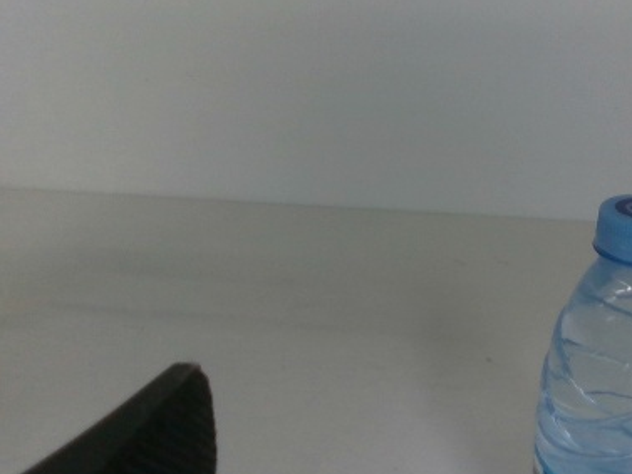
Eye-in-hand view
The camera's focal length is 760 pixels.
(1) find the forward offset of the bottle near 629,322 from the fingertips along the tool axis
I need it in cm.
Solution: Approximately 12.1 cm.
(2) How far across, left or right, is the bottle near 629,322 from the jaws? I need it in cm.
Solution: 6.9 cm right, approximately.
